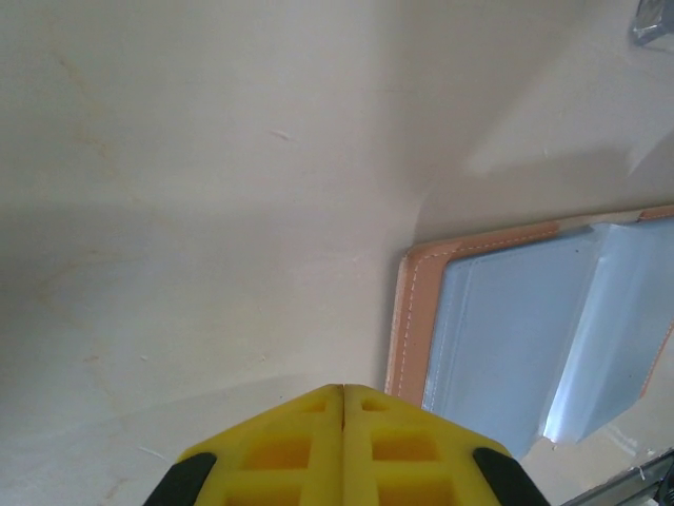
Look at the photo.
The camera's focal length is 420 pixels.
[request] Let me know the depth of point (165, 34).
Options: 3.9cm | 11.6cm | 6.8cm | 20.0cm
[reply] 6.8cm
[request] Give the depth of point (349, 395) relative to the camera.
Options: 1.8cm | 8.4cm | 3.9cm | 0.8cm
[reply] 8.4cm
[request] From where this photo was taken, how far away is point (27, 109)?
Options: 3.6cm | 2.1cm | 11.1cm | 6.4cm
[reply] 6.4cm
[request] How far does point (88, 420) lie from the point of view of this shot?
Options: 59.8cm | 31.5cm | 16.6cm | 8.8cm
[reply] 8.8cm
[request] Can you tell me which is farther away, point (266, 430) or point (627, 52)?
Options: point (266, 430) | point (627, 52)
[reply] point (627, 52)
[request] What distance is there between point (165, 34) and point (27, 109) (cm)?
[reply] 2.4cm
